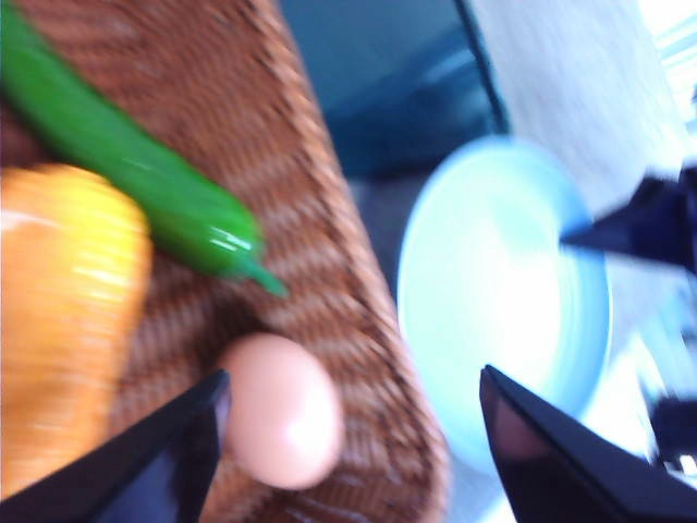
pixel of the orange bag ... Not in frame.
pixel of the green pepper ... column 142, row 185
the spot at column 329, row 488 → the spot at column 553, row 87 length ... 18 inches.
